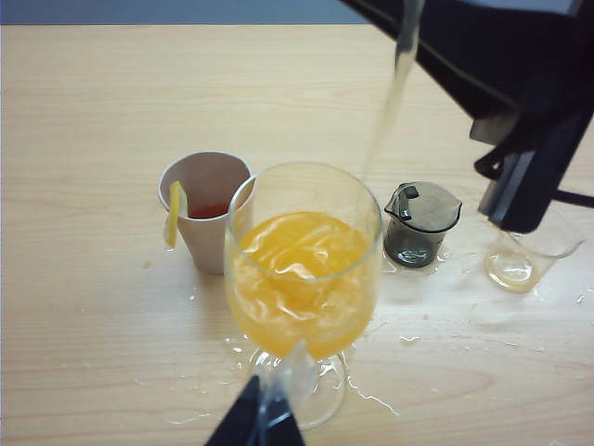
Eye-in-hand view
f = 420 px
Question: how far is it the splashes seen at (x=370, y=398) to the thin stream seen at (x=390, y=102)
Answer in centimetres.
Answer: Approximately 37.7 cm.

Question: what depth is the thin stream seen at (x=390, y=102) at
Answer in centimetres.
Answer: Approximately 55.3 cm.

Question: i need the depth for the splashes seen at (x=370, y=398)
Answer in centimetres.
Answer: Approximately 32.1 cm.

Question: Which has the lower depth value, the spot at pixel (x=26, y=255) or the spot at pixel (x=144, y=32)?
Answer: The spot at pixel (x=26, y=255).

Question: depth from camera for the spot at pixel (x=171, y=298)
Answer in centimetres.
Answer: Approximately 36.9 cm.

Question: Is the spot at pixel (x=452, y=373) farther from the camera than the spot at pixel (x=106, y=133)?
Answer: No.

